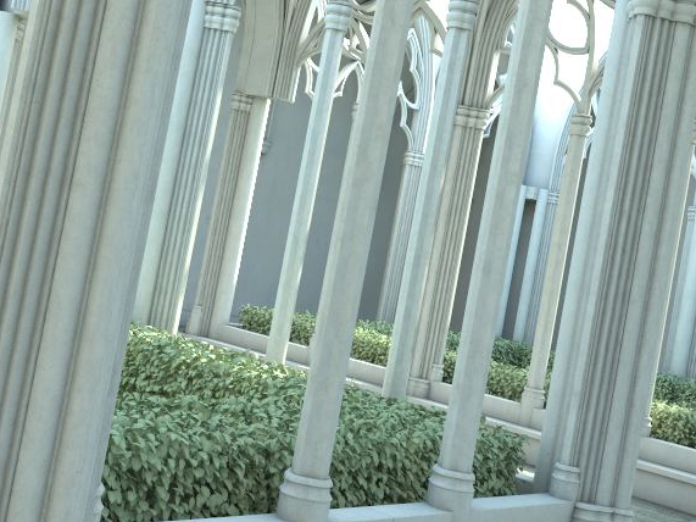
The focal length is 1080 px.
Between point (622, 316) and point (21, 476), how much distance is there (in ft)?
15.4

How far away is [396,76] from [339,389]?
5.03ft

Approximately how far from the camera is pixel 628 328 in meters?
7.36

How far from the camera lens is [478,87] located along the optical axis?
45.5 ft

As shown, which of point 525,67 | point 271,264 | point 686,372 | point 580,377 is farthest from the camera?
point 271,264

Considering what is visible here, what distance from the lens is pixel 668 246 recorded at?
290 inches

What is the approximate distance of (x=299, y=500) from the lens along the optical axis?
17.0ft

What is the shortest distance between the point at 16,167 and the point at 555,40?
1064cm

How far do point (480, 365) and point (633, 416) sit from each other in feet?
5.48

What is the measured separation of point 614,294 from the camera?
735 cm

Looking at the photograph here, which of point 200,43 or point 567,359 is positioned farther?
point 200,43

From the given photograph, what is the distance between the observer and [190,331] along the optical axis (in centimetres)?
1615

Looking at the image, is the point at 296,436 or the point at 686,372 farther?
the point at 686,372

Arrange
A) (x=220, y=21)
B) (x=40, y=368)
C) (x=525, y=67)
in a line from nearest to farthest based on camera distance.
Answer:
(x=40, y=368) → (x=525, y=67) → (x=220, y=21)

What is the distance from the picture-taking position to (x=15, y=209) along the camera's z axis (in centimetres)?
372

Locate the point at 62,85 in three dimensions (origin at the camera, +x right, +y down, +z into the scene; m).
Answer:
(-1.01, -0.62, 3.75)

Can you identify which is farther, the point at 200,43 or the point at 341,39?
the point at 200,43

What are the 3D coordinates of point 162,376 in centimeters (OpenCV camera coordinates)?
(-152, 95, 887)

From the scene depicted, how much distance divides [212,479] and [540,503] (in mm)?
2549

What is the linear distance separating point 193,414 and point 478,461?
2.27 m

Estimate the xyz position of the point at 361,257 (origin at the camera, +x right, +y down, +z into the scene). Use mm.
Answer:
(62, -16, 5219)

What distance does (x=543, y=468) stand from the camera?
25.0ft

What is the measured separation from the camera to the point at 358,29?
50.1 ft
